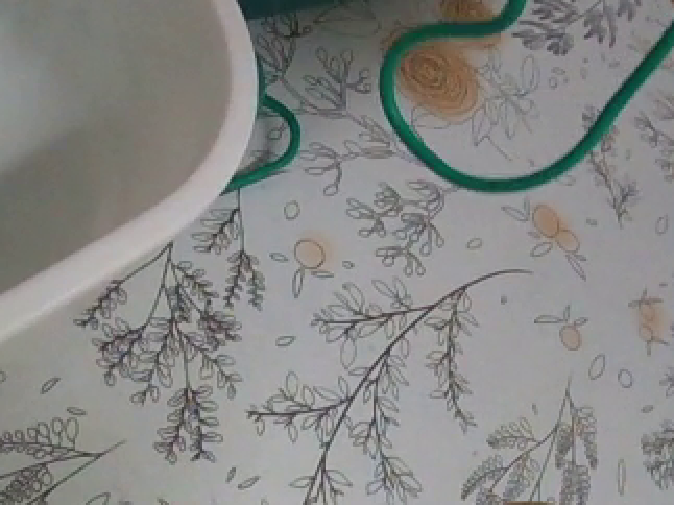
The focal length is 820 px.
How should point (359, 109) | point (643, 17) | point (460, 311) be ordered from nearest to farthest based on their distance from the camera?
point (460, 311), point (359, 109), point (643, 17)

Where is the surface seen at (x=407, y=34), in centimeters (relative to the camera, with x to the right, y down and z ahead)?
(2.4, -7.5, 28.0)

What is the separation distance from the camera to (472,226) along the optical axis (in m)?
0.256

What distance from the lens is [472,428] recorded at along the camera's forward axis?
220 millimetres

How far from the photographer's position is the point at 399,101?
269 mm

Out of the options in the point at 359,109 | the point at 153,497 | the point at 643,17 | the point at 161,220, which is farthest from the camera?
the point at 643,17

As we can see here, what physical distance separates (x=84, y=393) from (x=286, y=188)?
8.2cm

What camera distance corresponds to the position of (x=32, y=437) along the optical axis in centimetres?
16.8

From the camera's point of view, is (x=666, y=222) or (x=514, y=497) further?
(x=666, y=222)

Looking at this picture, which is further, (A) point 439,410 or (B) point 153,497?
(A) point 439,410

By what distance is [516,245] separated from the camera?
10.28 inches

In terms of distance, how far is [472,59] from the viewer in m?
0.299

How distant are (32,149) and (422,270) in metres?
0.111

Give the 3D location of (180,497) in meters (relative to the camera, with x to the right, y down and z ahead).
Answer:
(-0.034, 0.053, 0.176)

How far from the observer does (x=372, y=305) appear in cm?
22.4

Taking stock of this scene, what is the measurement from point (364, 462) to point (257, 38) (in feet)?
0.436

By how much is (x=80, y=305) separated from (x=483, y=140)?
152mm

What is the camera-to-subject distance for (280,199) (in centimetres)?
22.7

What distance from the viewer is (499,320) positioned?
0.797ft

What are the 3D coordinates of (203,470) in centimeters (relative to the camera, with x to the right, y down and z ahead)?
(-3.0, 4.9, 18.1)

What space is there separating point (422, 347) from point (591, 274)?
79 mm

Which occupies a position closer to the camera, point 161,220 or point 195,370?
point 161,220
